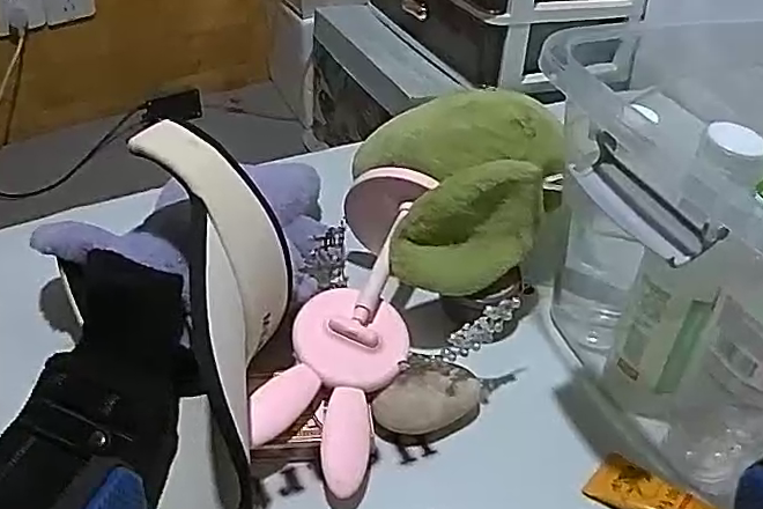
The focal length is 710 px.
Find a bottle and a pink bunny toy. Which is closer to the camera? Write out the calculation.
Bottle: pixel (674, 301), depth ≈ 39.2 cm
Pink bunny toy: pixel (347, 338), depth ≈ 43.2 cm
Comparison: 39.2 < 43.2
Closer: bottle
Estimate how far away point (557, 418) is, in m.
0.450
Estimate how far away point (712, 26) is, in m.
0.470
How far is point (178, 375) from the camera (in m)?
0.398
